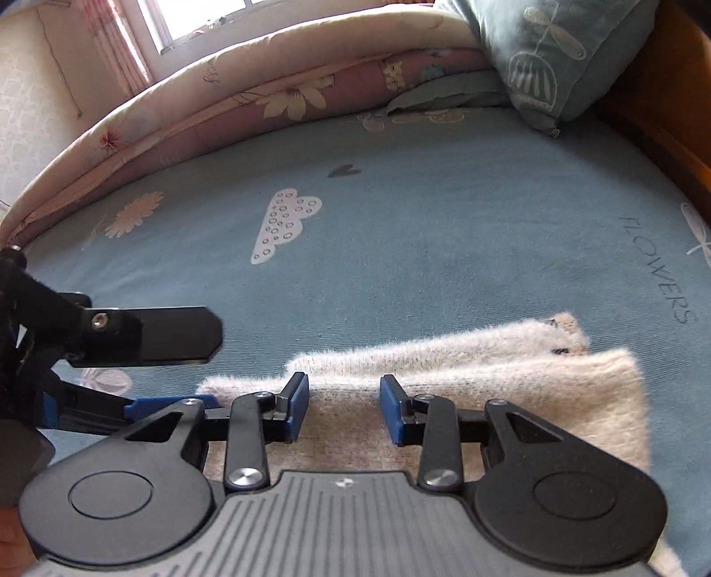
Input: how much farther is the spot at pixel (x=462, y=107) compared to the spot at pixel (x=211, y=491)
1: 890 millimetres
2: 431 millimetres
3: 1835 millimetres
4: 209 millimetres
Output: 2
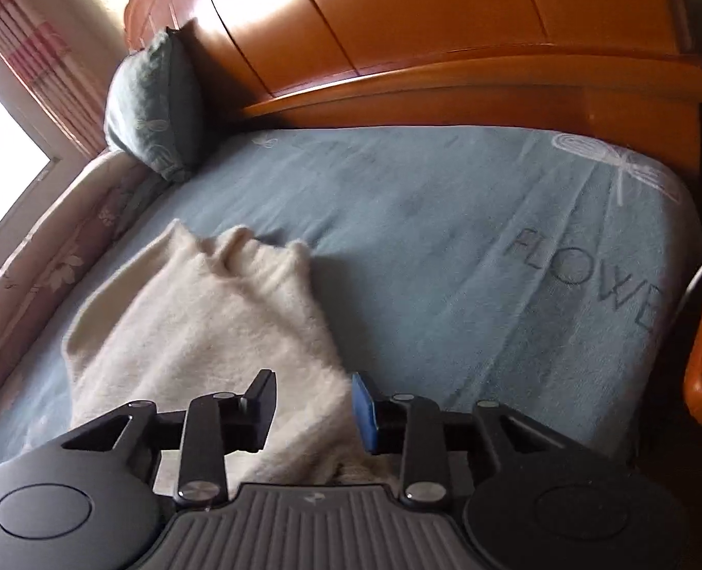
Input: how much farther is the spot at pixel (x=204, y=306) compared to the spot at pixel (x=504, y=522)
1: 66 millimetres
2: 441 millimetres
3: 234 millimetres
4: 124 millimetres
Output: 3
